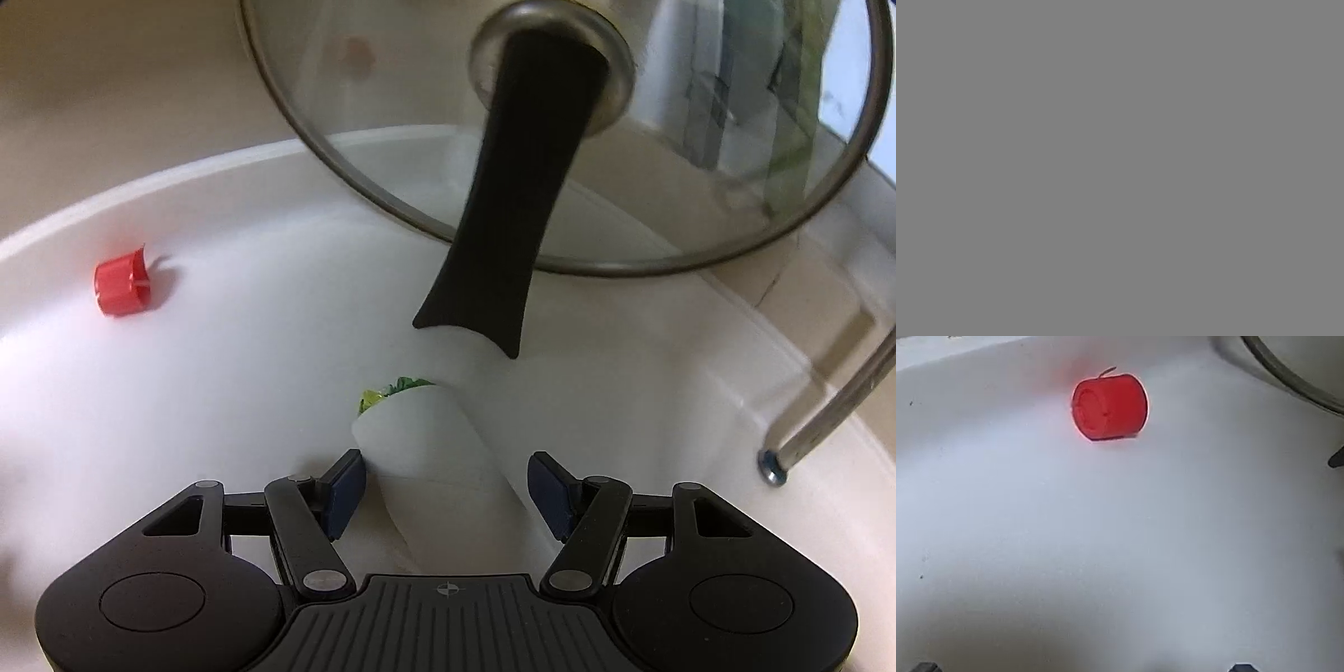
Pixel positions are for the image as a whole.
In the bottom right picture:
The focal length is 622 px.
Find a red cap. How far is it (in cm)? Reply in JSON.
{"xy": [1109, 407], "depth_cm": 32.4}
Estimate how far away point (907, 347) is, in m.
0.24
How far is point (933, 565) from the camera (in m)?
0.24
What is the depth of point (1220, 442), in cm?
37.7
